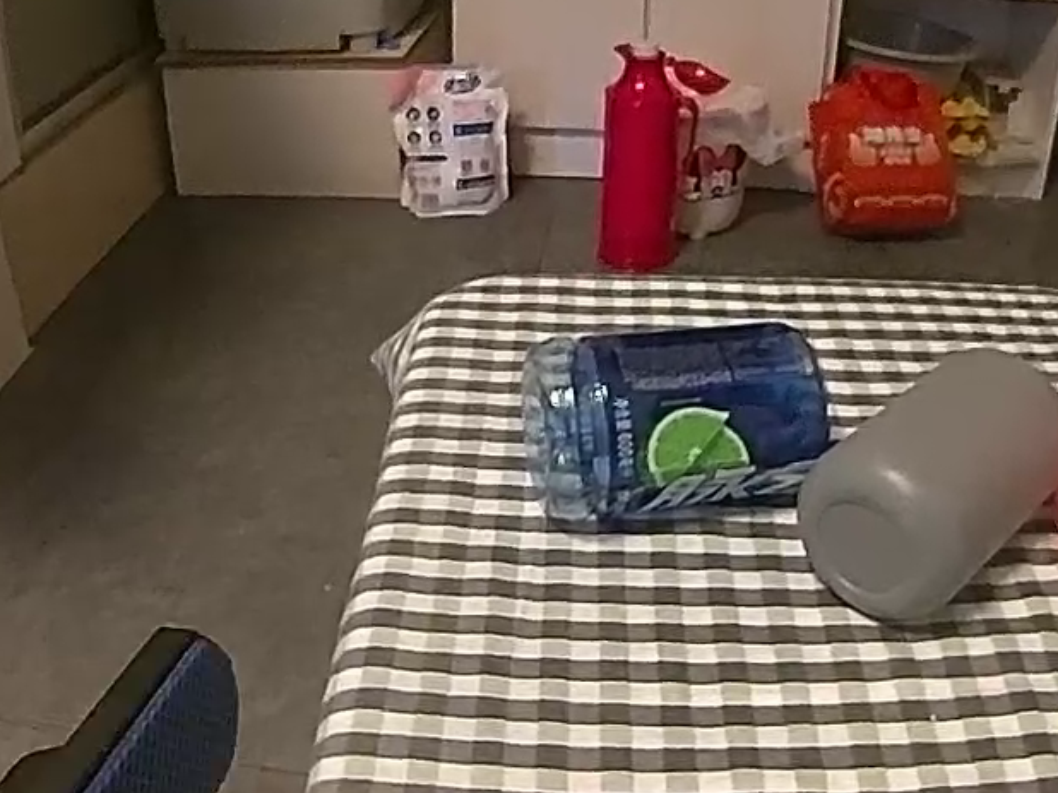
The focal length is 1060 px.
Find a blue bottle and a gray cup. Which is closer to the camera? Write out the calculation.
Blue bottle: at (641, 425), depth: about 37.9 cm
Gray cup: at (918, 502), depth: about 34.1 cm
Comparison: 34.1 < 37.9
Closer: gray cup
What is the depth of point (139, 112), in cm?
173.9
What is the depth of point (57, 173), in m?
1.478
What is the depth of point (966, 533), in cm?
34.5
